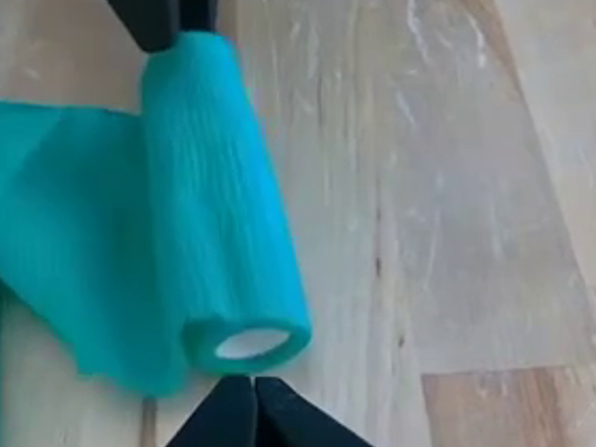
(1) How far does point [43, 252] lie from the point of view of this shot?
Solution: Roughly 7 inches.
(2) How far does point [143, 186] lie from the point of view of this shot?
Solution: Roughly 8 inches.
(3) How far does point [11, 103] lie from the point of view of this shot?
Solution: Roughly 9 inches.
